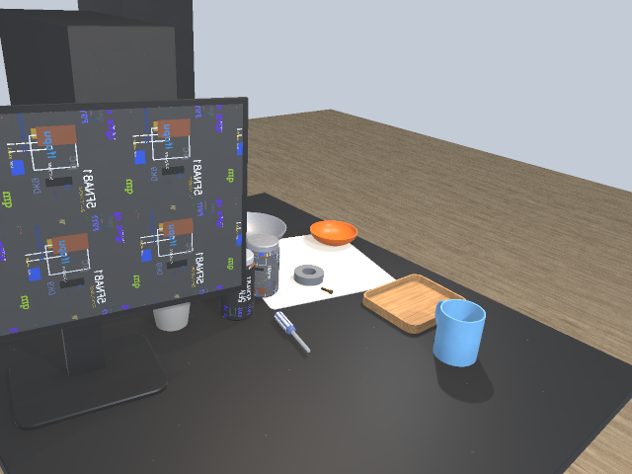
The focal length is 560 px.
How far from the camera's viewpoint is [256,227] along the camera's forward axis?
144.9 cm

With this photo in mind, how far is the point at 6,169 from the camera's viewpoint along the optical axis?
719 millimetres

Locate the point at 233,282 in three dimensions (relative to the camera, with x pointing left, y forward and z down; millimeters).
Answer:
(142, 964, 79)

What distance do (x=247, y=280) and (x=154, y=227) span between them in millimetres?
250

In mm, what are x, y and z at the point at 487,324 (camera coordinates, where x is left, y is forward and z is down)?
(-346, 1130, 177)

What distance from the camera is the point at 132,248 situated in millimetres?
847

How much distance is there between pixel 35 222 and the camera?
0.762 meters

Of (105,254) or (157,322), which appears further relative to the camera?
(157,322)

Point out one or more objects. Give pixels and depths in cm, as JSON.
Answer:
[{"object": "mug", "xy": [457, 334], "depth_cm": 97.0}, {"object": "jar", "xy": [265, 264], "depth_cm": 112.6}, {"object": "tray", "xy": [409, 302], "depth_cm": 118.3}]

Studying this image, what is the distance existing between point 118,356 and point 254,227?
582 millimetres

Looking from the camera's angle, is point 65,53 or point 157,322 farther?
point 65,53

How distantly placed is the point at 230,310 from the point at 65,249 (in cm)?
35.5

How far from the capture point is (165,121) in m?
0.798

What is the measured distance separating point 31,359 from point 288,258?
23.75 inches

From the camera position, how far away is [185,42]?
264.0 centimetres

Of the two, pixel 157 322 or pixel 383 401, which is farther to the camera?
pixel 157 322

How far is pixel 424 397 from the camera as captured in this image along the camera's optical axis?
91.3 centimetres

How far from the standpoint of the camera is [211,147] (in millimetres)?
848
